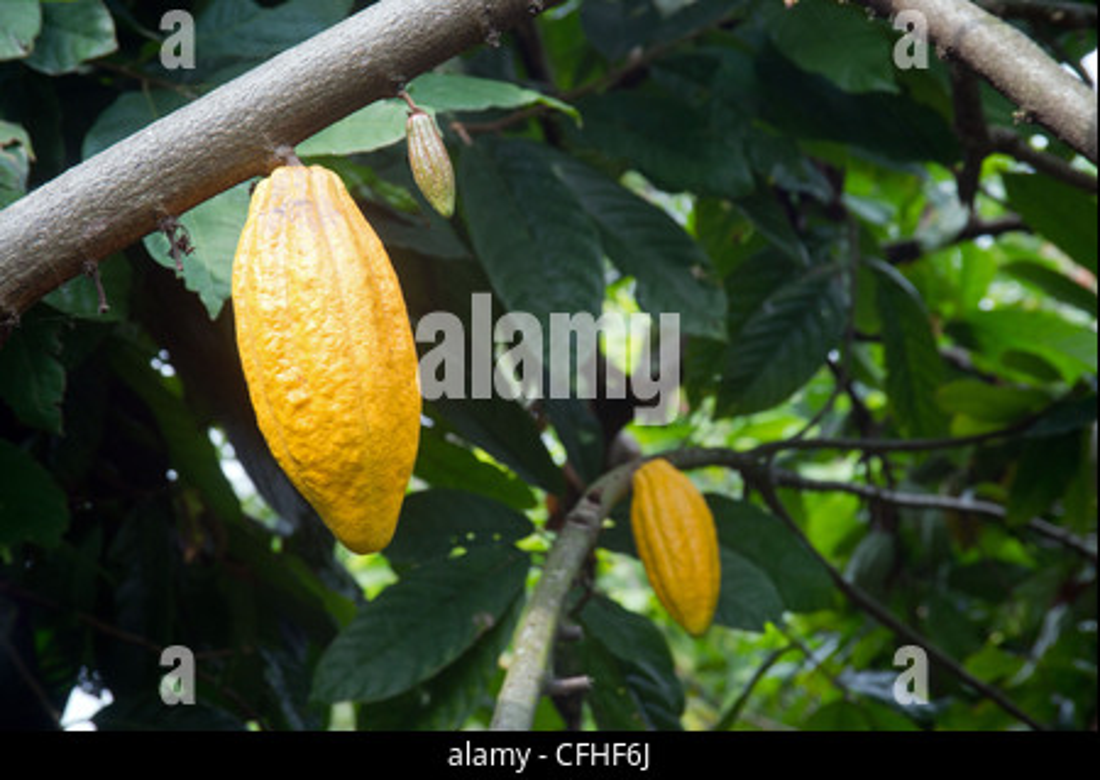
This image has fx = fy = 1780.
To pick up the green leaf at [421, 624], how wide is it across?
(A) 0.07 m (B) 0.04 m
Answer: A
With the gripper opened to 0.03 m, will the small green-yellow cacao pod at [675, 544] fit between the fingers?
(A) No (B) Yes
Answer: A
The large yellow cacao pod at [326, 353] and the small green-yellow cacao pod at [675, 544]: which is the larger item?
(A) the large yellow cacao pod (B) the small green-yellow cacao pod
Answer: A
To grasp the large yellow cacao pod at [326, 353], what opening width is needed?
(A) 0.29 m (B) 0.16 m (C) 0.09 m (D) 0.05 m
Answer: C
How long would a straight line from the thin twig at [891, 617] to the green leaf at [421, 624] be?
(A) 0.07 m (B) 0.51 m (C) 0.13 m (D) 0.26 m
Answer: B
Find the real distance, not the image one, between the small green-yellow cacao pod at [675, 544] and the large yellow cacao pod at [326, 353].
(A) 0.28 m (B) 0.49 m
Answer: B
